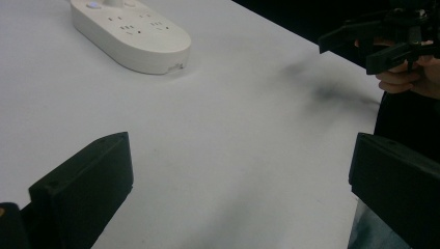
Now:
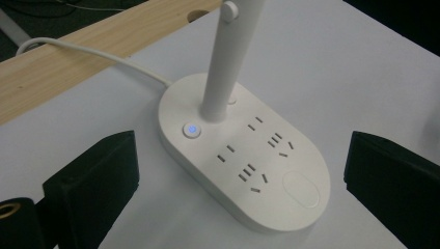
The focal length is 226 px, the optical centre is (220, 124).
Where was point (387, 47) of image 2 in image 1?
[274, 32]
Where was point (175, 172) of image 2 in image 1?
[78, 36]
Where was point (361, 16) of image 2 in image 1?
[260, 17]
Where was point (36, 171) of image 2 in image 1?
out of view
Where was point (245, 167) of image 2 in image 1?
[127, 25]
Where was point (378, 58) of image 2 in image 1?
[265, 34]
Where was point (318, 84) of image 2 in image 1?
[212, 32]
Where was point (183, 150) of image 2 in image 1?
[82, 10]
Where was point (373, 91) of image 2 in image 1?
[255, 44]
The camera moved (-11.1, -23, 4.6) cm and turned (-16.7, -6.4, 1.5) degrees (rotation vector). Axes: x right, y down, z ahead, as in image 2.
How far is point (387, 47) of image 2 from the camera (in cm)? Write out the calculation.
Match in image 1: (274, 32)
Lens distortion: small
Corrected for the turn = (274, 32) rotated by (16.7, 6.4, -1.5) degrees = (311, -66)
Parallax in y = -66 - 47 = -113 px
Pixels from centre = -66 - 124 = -190 px
Depth = (focal length × move down - pixels from centre × move ahead) / parallax = (226 × (-23) - (-190) × 4.6) / (-113) = (-5198 - (-874)) / (-113) = -4324 / (-113) = 38.3 cm
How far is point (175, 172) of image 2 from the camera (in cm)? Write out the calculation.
Match in image 1: (78, 36)
Lens distortion: small
Corrected for the turn = (78, 36) rotated by (16.7, 6.4, -1.5) degrees = (88, -38)
Parallax in y = -38 - 172 = -210 px
Pixels from centre = -38 - 124 = -162 px
Depth = (focal length × move down - pixels from centre × move ahead) / parallax = (226 × (-23) - (-162) × 4.6) / (-210) = (-5198 - (-745.2)) / (-210) = -4452.8 / (-210) = 21.2 cm
